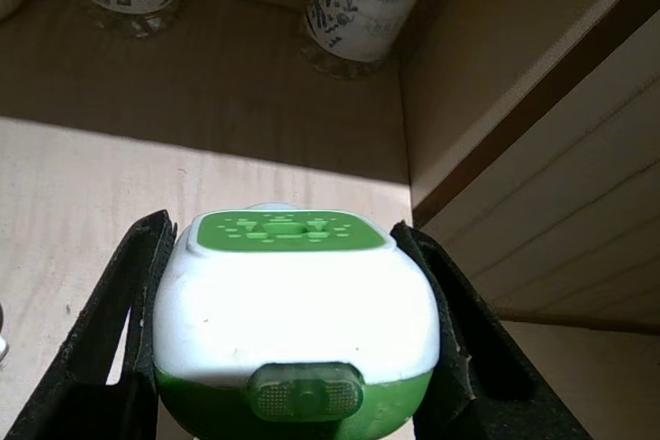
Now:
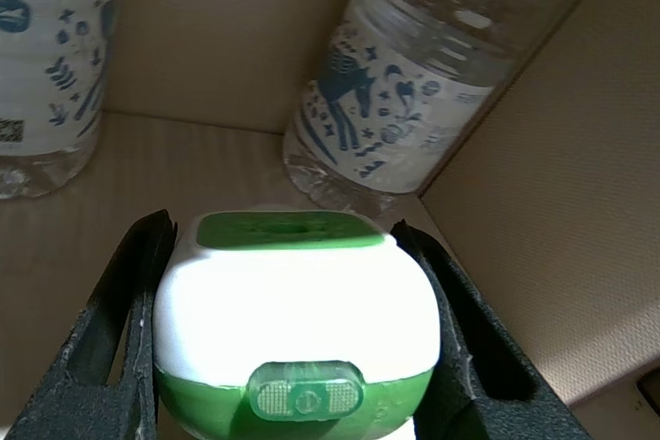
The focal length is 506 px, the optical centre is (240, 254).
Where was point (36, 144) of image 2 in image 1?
[138, 8]
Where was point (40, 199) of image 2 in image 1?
[143, 38]
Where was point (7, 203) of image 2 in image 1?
[126, 39]
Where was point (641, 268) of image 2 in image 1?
[458, 118]
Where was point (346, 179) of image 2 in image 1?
[323, 48]
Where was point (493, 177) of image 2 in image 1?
[430, 58]
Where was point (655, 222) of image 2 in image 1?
[469, 90]
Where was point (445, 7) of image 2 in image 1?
out of view
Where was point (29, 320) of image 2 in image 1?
[124, 95]
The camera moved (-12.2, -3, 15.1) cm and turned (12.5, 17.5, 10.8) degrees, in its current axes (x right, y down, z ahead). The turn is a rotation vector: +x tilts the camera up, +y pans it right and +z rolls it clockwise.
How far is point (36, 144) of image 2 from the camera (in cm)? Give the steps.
Match in image 1: (138, 8)
Lens distortion: small
Corrected for the turn = (138, 8) rotated by (-12.5, -17.5, -10.8) degrees = (-62, 150)
Disparity in x = -62 - 36 = -98 px
Pixels from centre = -62 - 240 = -302 px
Depth = (focal length · move right - pixels from centre · move ahead) / disparity = (506 · (-12.2) - (-302) · 15.1) / (-98) = (-6173.2 - (-4560.2)) / (-98) = -1613 / (-98) = 16.5 cm
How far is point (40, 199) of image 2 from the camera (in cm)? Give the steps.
Match in image 1: (143, 38)
Lens distortion: small
Corrected for the turn = (143, 38) rotated by (-12.5, -17.5, -10.8) degrees = (-52, 179)
Disparity in x = -52 - 40 = -92 px
Pixels from centre = -52 - 240 = -292 px
Depth = (focal length · move right - pixels from centre · move ahead) / disparity = (506 · (-12.2) - (-292) · 15.1) / (-92) = (-6173.2 - (-4409.2)) / (-92) = -1764 / (-92) = 19.2 cm
